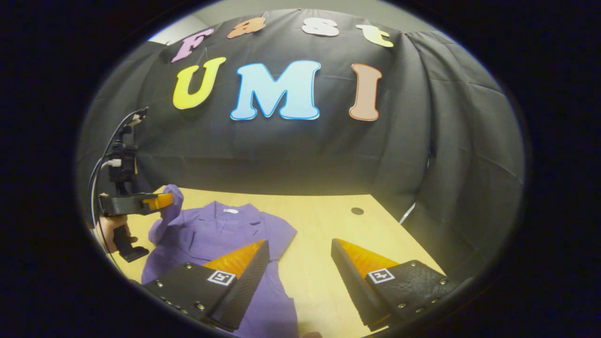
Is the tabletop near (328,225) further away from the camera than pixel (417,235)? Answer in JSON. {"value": false}
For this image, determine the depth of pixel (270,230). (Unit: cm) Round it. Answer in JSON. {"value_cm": 38}
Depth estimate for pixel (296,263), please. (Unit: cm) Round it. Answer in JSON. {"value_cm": 30}
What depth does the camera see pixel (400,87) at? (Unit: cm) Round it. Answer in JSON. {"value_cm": 47}
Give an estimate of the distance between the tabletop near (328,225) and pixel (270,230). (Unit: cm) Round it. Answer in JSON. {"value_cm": 19}
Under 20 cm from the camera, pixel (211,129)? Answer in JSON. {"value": false}
